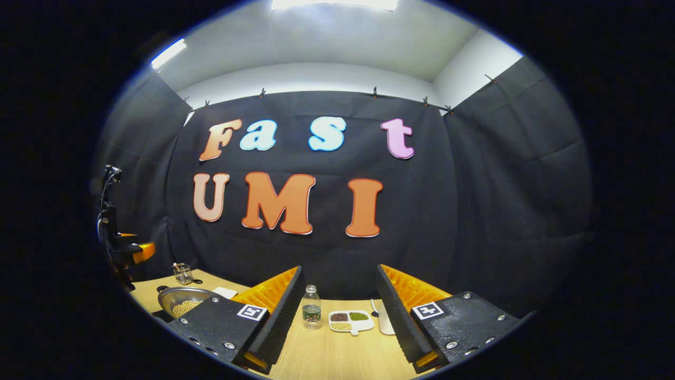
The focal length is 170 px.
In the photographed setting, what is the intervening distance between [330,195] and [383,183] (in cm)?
23.2

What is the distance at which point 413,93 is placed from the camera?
151.6cm

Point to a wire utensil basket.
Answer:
(182, 273)

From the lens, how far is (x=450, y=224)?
0.70 m

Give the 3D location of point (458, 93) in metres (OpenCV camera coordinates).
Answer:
(1.368, -1.306, 1.216)

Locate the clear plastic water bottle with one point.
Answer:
(311, 314)

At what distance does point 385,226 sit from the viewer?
0.71m

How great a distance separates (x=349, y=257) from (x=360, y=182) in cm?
37.9

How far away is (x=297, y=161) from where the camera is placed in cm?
69.6

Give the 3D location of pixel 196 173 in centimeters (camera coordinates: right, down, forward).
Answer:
(-75.8, -12.4, 65.6)

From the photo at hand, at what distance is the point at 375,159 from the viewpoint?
0.70 m

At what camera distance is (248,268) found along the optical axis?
673 millimetres

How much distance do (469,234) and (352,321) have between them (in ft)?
2.20

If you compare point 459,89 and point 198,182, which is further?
point 459,89

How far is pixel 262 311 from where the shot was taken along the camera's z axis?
67 millimetres

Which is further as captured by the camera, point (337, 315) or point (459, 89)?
point (459, 89)

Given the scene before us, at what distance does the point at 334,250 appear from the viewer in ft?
2.30

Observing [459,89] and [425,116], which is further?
[459,89]

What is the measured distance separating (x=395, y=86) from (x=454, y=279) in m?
2.09
